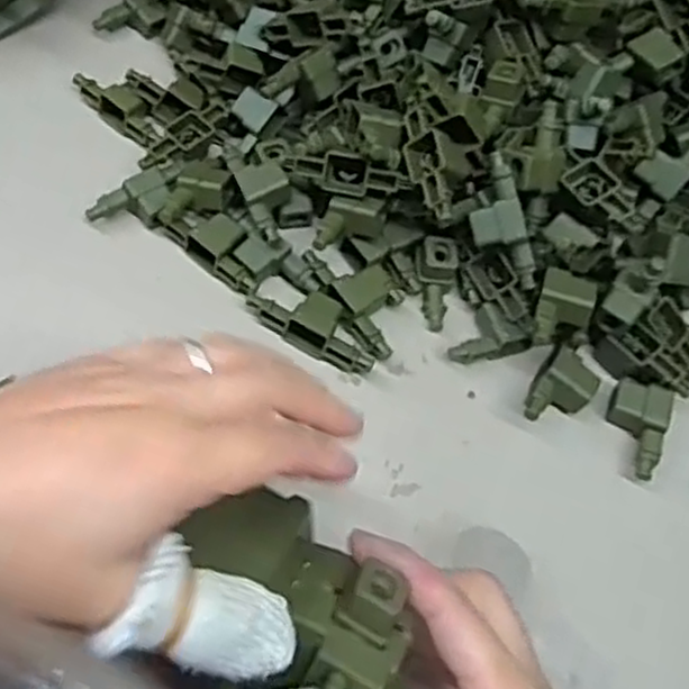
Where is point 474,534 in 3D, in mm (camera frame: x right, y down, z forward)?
(57, 83, 396)

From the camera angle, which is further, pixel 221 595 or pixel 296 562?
pixel 296 562

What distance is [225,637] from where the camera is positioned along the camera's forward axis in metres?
0.248

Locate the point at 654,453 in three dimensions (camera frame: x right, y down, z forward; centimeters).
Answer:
(14.3, 4.8, 41.8)

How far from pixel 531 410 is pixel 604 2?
22.5 cm

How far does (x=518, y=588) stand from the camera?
392 millimetres

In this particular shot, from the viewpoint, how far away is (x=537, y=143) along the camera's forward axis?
1.384 feet

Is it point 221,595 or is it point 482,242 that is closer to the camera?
point 221,595

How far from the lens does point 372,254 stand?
43.0 cm

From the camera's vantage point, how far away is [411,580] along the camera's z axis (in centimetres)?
30.3

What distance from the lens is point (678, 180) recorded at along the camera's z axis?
17.91 inches

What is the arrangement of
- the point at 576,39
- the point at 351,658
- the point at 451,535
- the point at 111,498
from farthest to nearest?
the point at 576,39
the point at 451,535
the point at 351,658
the point at 111,498

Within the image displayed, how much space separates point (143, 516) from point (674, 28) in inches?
15.55

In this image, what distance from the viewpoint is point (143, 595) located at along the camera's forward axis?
9.15 inches

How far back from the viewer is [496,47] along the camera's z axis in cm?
45.3

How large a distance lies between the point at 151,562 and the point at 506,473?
0.221m

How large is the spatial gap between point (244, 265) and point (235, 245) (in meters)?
0.012

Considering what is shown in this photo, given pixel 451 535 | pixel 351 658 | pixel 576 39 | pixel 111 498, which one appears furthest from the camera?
pixel 576 39

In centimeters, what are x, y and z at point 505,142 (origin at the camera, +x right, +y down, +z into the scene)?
(8.3, -10.7, 43.2)

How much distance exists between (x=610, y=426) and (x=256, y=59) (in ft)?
0.886

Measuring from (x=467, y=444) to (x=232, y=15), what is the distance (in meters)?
0.277

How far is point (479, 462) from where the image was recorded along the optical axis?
0.414 metres

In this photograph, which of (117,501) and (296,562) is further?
(296,562)
